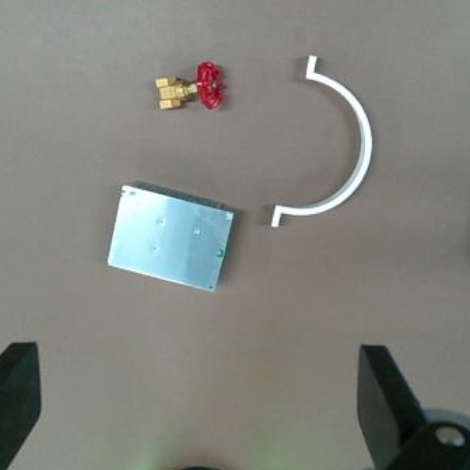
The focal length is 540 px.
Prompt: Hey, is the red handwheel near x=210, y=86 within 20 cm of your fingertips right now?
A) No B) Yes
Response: A)

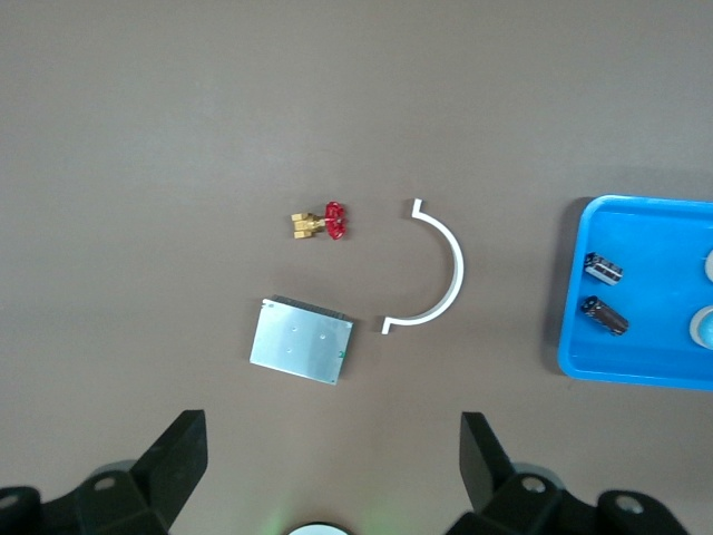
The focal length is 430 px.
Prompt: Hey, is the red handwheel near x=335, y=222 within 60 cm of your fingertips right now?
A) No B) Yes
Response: B)

